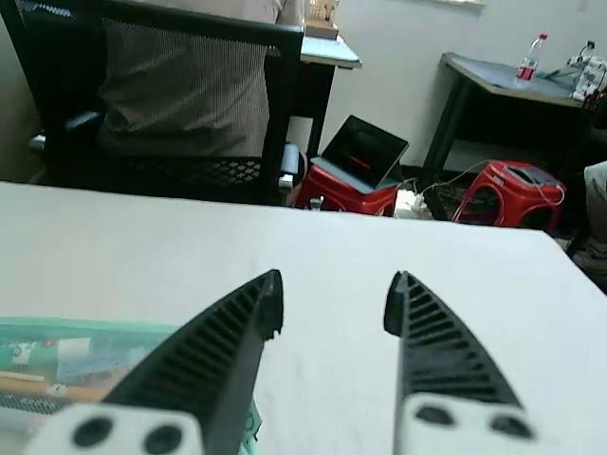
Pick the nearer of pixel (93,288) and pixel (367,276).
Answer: Pixel (93,288)
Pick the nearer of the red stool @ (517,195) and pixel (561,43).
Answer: The red stool @ (517,195)
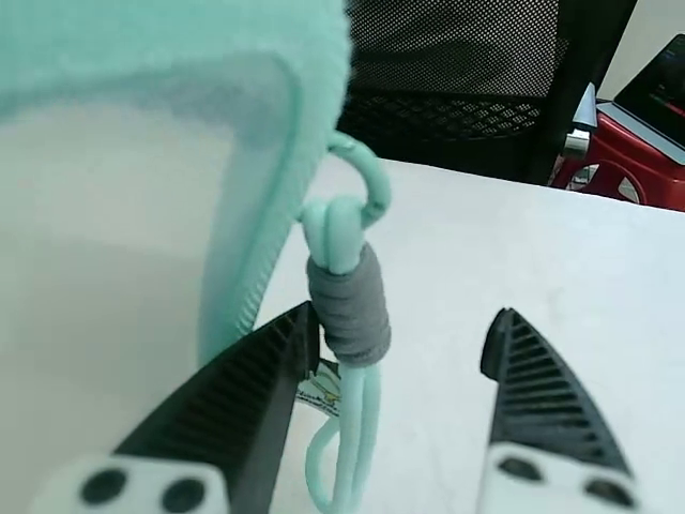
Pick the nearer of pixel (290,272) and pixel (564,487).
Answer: Pixel (564,487)
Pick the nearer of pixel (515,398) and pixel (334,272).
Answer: Pixel (515,398)
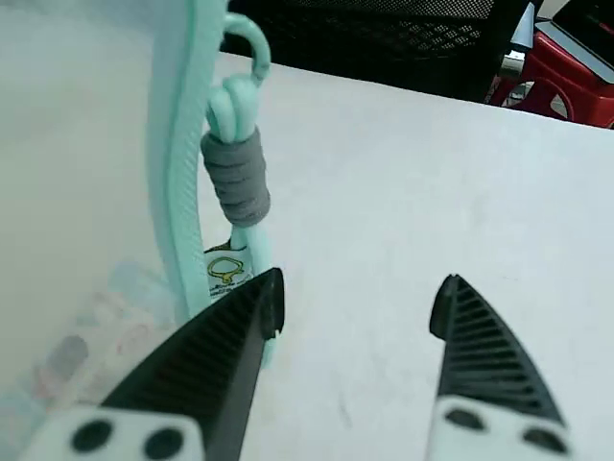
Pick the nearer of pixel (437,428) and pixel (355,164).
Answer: Pixel (437,428)
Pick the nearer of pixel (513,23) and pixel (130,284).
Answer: Pixel (130,284)
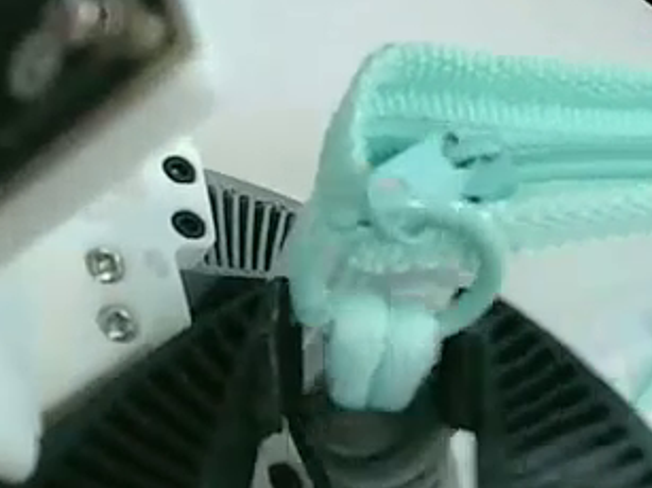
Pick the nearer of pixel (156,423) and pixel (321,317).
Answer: Pixel (156,423)
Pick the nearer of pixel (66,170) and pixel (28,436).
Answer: Pixel (66,170)
